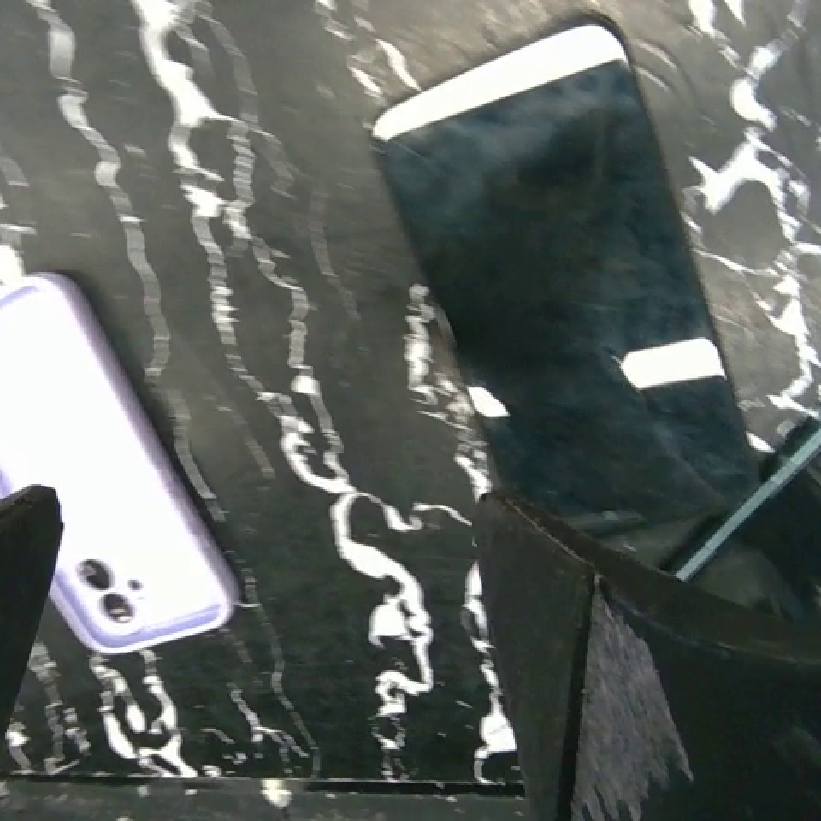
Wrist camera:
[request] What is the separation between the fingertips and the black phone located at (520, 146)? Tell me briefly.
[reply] The distance separating the black phone located at (520, 146) from the fingertips is 0.131 m.
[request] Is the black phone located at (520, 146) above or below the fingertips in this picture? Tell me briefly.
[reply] In the picture, the black phone located at (520, 146) is above the fingertips.
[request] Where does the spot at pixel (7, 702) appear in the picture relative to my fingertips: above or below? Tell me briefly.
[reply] The spot at pixel (7, 702) appears below the fingertips in the picture.
